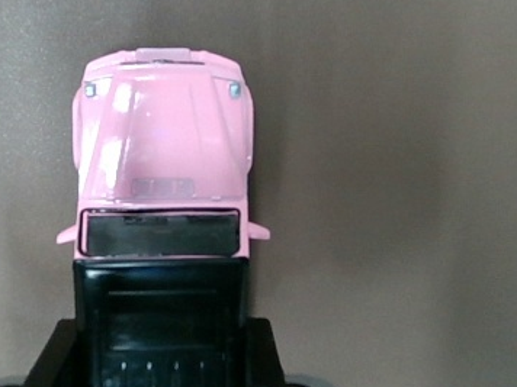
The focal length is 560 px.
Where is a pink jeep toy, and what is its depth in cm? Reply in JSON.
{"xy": [161, 115], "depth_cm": 15.4}
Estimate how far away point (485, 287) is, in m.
0.197
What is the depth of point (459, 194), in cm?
19.2
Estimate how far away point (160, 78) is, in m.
0.155
